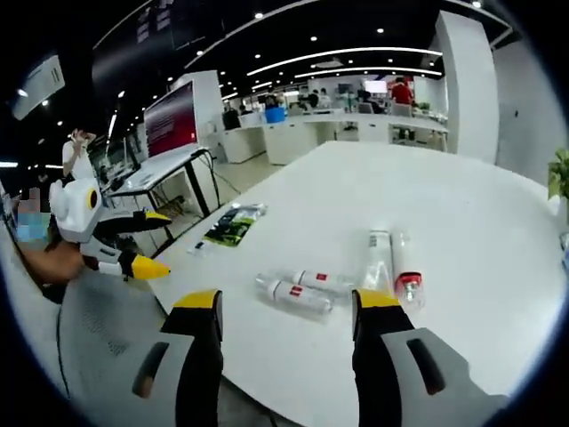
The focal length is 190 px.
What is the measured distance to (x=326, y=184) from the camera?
57.5cm

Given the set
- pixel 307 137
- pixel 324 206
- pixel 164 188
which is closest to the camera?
pixel 324 206

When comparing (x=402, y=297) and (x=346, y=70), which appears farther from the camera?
(x=346, y=70)

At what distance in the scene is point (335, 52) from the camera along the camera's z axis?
3.56m

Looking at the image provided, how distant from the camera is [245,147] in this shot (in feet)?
11.98

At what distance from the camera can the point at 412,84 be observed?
11.824 ft

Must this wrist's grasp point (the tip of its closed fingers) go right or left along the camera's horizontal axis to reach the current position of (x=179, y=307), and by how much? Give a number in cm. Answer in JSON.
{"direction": "left", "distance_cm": 6.6}

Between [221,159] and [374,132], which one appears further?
[221,159]

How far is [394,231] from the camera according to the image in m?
0.29

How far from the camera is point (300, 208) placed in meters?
0.48

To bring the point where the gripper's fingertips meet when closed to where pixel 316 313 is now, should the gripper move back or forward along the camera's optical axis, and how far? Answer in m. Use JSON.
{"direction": "forward", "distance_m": 0.103}

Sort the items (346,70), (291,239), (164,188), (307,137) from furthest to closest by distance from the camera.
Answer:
(346,70), (307,137), (164,188), (291,239)

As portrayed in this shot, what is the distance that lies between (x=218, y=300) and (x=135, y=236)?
1.87 metres

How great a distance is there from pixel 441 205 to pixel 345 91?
5739mm

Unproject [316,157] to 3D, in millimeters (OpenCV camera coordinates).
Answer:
(143, -246, 845)

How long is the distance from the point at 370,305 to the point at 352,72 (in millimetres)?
6691

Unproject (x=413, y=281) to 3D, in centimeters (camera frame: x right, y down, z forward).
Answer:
(17.4, 9.8, 20.0)

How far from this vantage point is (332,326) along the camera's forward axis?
0.688 feet

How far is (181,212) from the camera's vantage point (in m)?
2.09

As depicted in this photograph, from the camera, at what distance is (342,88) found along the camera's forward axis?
4.64 meters

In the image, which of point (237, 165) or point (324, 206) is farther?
point (237, 165)

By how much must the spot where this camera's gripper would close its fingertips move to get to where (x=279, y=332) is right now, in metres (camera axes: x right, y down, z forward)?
(-0.020, 0.109, 0.087)

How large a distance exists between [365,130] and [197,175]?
2.02 metres

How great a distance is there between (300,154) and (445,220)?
2688 mm

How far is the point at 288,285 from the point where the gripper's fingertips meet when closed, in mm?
134

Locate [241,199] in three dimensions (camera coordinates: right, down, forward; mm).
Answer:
(-140, -32, 579)

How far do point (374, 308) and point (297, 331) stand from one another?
180 millimetres
